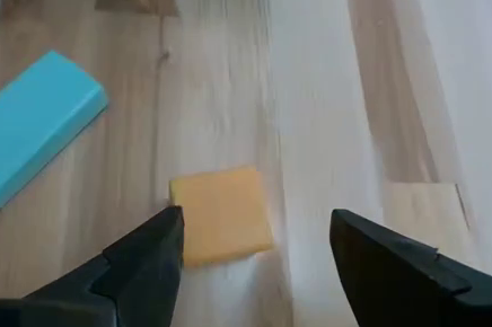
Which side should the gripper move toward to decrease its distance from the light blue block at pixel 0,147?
Left.
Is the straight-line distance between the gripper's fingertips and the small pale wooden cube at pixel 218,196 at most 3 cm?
Yep.
